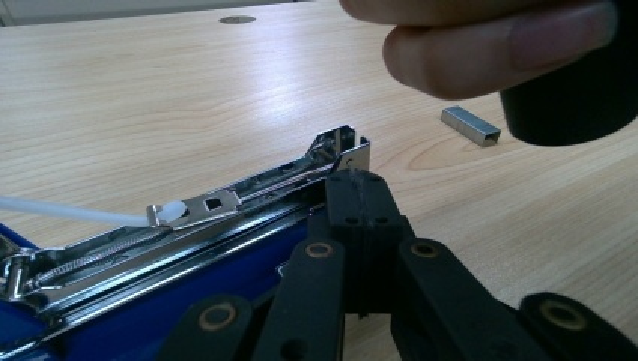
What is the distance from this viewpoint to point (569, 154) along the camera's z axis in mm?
179

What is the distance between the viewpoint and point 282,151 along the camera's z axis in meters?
0.181

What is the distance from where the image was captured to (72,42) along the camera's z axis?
35.0 centimetres

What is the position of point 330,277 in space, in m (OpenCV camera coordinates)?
(0.002, 0.018, 0.061)

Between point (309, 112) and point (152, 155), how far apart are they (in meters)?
0.099

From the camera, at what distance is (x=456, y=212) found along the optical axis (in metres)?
0.142

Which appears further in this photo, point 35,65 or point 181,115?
point 35,65

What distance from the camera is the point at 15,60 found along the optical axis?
302 millimetres

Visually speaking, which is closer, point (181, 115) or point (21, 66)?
point (181, 115)

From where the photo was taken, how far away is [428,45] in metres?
0.058

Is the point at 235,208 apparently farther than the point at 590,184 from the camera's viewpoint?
No

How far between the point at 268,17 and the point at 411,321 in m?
0.470

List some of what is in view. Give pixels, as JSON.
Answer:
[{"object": "white plastic rod", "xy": [68, 209]}]

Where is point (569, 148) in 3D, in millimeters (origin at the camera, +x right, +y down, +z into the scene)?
(142, -18, 183)

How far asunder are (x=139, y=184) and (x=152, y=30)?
0.321 meters

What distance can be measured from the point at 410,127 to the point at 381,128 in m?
0.018

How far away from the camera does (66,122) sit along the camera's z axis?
208mm

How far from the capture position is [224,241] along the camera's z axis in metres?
0.083
